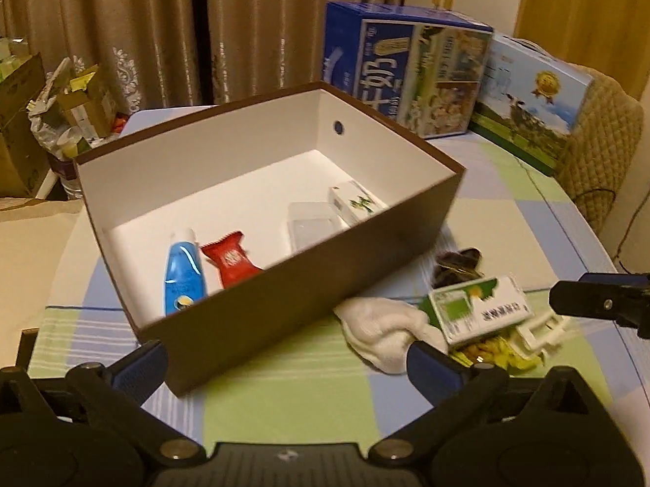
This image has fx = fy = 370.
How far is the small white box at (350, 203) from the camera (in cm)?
46.7
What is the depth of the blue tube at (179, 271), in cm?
38.9
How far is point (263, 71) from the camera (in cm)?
145.3
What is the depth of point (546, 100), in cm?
48.7
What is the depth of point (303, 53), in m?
1.407
